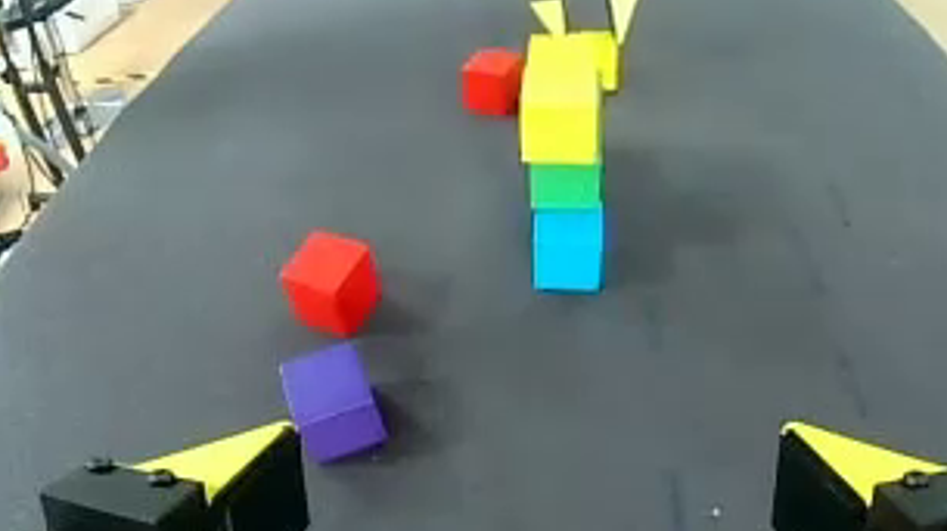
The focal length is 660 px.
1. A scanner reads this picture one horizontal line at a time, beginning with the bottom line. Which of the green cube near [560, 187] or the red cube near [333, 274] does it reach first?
the red cube
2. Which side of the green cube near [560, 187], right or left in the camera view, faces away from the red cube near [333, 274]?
right
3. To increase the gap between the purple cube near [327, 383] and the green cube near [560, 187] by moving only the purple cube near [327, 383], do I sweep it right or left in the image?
left
